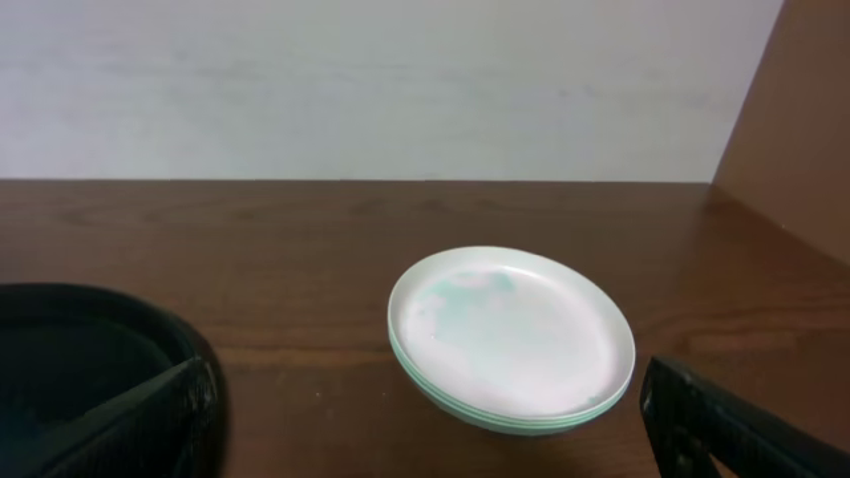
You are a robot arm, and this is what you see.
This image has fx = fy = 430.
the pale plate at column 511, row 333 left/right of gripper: right
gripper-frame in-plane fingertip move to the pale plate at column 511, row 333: right by 0.071m and down by 0.142m
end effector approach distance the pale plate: 0.211m
